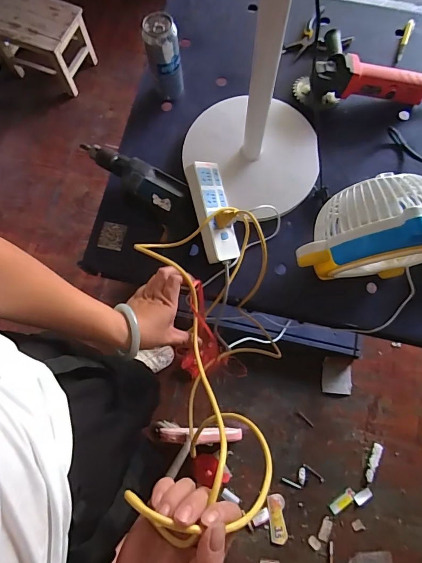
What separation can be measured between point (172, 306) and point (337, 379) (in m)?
0.899

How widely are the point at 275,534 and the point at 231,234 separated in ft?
3.238

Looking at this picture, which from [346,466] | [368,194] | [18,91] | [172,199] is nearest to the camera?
[368,194]

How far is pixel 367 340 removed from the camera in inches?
50.26

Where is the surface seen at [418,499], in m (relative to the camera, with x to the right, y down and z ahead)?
(0.639, 0.672, 1.161)

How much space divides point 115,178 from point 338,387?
979mm

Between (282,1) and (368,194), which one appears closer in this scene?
(282,1)

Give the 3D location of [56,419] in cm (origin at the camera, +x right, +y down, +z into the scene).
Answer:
(-13.9, 12.3, 32.9)

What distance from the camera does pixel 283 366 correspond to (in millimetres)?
1235

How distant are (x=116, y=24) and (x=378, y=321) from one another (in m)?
1.536

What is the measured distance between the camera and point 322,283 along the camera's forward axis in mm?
685

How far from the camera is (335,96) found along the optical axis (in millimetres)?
728

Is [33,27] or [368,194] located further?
[33,27]

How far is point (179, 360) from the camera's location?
121.7 centimetres

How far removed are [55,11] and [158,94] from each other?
0.895 m

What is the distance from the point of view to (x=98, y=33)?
1.474 meters

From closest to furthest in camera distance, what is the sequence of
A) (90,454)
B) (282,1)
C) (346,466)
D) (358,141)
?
(90,454) < (282,1) < (358,141) < (346,466)

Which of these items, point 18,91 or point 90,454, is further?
point 18,91

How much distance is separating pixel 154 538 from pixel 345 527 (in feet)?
3.483

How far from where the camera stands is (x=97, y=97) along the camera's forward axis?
1436mm

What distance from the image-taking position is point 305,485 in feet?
3.811

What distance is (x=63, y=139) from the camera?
4.594ft

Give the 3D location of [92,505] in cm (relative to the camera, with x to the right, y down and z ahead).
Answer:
(-11.3, 21.2, 35.2)
